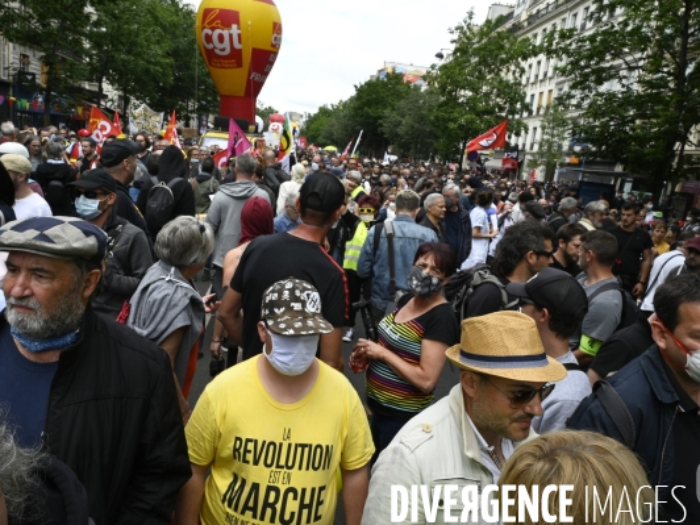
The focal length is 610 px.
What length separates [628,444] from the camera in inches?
90.0

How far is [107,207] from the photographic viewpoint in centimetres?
411

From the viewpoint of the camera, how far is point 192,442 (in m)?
2.48

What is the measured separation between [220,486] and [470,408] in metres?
1.07

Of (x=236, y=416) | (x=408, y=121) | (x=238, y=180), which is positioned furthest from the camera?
(x=408, y=121)

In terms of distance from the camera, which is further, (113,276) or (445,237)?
(445,237)

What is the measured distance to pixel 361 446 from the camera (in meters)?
2.61

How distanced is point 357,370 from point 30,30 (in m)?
25.0

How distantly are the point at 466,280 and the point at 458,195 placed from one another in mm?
4239

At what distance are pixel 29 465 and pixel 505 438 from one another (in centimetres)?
167

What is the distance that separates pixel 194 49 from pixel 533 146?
1370 inches

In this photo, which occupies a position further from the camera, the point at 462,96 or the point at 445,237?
the point at 462,96

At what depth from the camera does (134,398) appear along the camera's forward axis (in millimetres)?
2099

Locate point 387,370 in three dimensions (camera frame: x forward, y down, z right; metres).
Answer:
(3.50, 0.62, 0.22)

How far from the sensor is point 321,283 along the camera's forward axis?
11.2ft

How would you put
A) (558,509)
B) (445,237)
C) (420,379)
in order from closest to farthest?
(558,509)
(420,379)
(445,237)

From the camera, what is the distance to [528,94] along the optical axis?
64099 mm

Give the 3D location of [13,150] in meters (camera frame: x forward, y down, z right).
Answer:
(5.89, -1.10, -3.31)

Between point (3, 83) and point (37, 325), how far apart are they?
143 ft

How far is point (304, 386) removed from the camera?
8.42 ft

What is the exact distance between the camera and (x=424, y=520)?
6.82 feet

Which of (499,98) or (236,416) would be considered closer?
(236,416)

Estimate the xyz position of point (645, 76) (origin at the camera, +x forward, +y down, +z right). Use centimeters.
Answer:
(1587, -482, 767)
